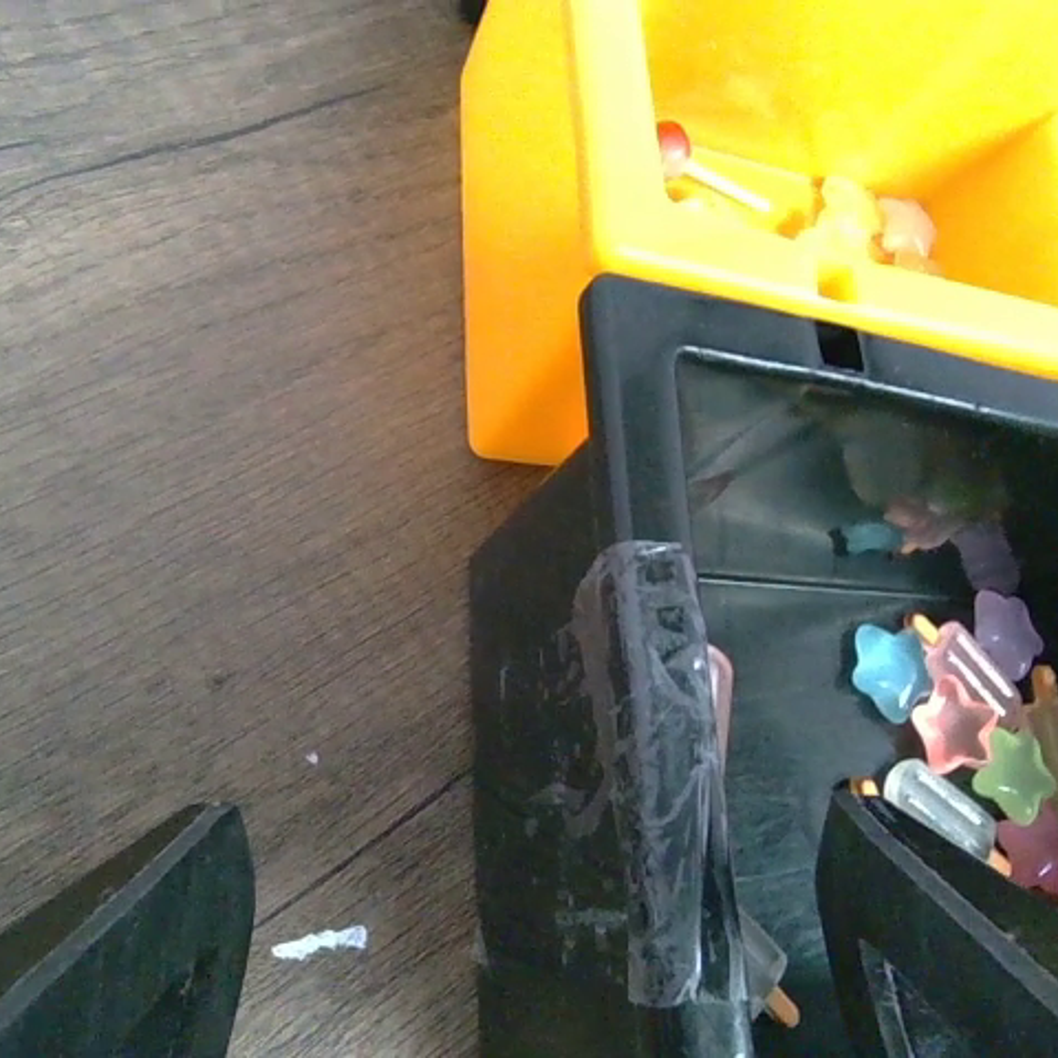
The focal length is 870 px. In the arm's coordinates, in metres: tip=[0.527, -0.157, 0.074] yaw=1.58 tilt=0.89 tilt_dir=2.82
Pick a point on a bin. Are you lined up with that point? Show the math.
Bin: at (942, 104)
Spot straight below the gripper: (536, 851)
Gap right in the image ≈ 0.122 m
Gap up in the image ≈ 0.183 m
Image right, in the arm's axes = (cos(yaw), sin(yaw)) = (cos(1.58), sin(1.58)) = (-0.009, 1.000)
Image up, in the arm's axes = (-sin(yaw), cos(yaw)) = (-1.000, -0.009)
Move = gap right × image right + gap up × image up = 0.122 × (-0.009, 1.000) + 0.183 × (-1.000, -0.009) = (-0.184, 0.120) m
New position = tip + move = (0.527, -0.157) + (-0.184, 0.120) = (0.343, -0.037) m
Distance to move = √((-0.184)² + 0.120²) = 0.220 m
Lined up (within 0.02 m)? 0.220 ≥ 0.02, so no
